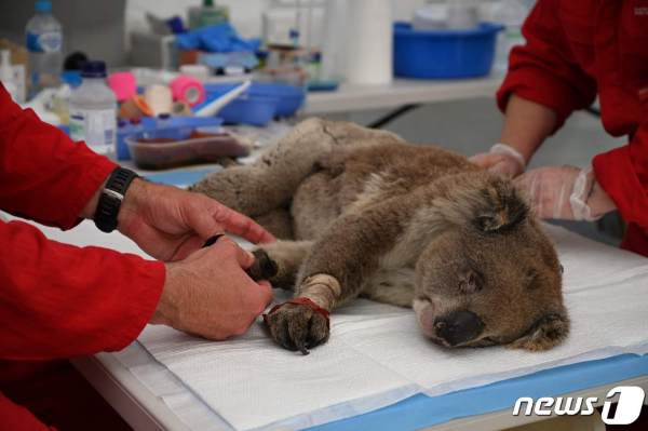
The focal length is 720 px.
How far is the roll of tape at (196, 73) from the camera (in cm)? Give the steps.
Endpoints: (180, 66), (209, 78)
True span ~ 13.3 cm
Apparent span = sqrt((209 - 180)**2 + (78 - 66)**2) = 31 px
Depth = focal length * true span / apparent span = 720 * 13.3 / 31 = 308.9 cm
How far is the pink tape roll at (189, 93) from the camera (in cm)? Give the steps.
Endpoints: (169, 88), (204, 88)
True span ~ 13.6 cm
Apparent span = 204 - 169 = 35 px
Depth = focal length * true span / apparent span = 720 * 13.6 / 35 = 279.8 cm
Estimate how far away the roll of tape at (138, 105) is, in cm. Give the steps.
Endpoints: (118, 113), (154, 113)
True span ~ 12.8 cm
Apparent span = 154 - 118 = 36 px
Depth = focal length * true span / apparent span = 720 * 12.8 / 36 = 256.0 cm
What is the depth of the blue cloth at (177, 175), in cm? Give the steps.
Endpoints: (143, 176), (218, 169)
True span ~ 23.6 cm
Apparent span = sqrt((218 - 143)**2 + (176 - 169)**2) = 75 px
Depth = focal length * true span / apparent span = 720 * 23.6 / 75 = 226.6 cm
